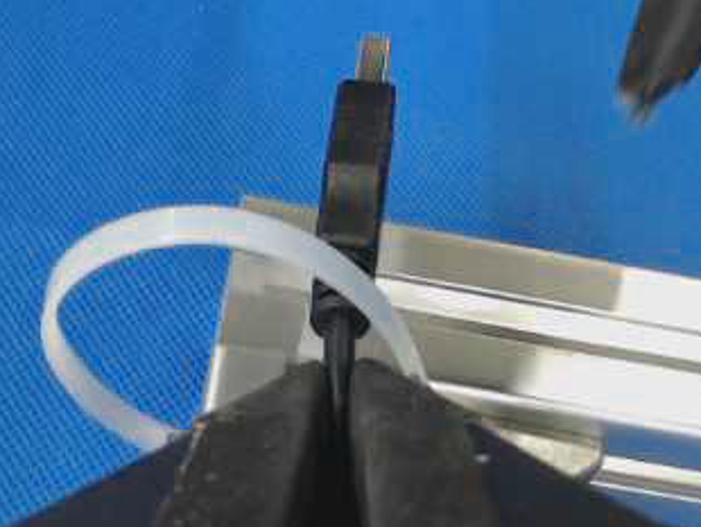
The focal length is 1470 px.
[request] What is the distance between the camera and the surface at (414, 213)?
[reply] 26.1 cm
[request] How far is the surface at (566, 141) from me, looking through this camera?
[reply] 27.8 cm
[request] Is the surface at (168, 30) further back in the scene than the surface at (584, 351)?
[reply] yes
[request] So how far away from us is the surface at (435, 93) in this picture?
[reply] 28.0 cm
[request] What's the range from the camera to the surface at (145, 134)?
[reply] 26.2 cm
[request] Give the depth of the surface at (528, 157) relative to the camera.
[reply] 27.4 cm
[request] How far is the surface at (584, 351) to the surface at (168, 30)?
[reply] 10.9 cm
